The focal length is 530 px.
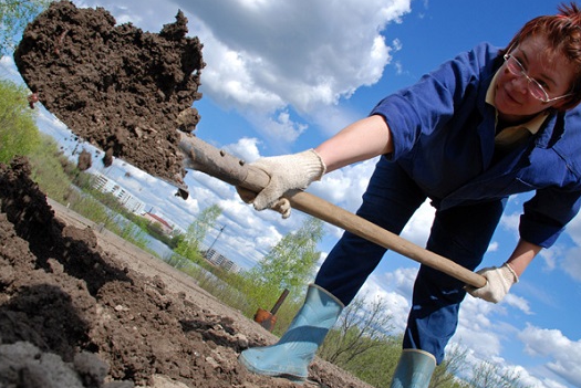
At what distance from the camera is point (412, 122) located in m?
2.17

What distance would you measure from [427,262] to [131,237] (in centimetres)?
983

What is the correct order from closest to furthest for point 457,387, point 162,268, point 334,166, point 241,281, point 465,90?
point 334,166 < point 465,90 < point 162,268 < point 457,387 < point 241,281

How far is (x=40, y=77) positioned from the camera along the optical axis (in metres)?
2.05

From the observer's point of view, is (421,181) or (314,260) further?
(314,260)

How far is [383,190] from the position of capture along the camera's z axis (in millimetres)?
3069

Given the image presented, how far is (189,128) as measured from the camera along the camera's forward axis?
227cm

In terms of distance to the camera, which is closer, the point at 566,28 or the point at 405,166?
the point at 566,28

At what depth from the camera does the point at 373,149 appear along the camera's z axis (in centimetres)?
203

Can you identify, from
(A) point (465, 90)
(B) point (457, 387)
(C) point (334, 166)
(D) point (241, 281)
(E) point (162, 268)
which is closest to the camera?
(C) point (334, 166)

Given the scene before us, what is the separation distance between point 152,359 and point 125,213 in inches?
470

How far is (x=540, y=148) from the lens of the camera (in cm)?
266

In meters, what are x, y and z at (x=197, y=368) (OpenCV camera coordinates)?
(-0.39, 0.74, 2.26)

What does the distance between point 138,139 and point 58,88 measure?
0.35 metres

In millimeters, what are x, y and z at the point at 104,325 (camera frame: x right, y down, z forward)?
(-683, 485, 1964)

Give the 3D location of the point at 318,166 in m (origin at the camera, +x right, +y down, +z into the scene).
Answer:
(0.10, -0.10, 1.98)

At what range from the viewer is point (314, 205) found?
2.19m

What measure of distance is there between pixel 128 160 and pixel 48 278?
1.75ft

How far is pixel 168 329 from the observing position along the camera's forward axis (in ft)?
7.98

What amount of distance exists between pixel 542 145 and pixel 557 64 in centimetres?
48

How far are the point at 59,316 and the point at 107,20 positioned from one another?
123 cm

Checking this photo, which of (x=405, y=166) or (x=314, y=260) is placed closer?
(x=405, y=166)

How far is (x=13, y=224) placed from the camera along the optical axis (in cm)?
244
